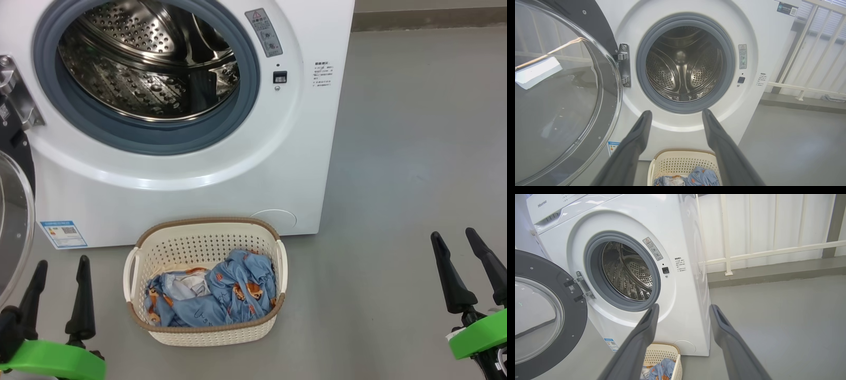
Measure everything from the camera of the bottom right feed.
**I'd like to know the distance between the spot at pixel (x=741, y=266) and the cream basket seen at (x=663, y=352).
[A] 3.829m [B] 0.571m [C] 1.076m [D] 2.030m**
C

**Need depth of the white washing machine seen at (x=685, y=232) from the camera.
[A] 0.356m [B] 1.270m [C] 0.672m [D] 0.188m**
A

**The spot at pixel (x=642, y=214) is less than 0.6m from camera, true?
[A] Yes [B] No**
A

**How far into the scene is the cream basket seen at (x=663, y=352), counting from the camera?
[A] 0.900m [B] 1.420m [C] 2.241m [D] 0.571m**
D

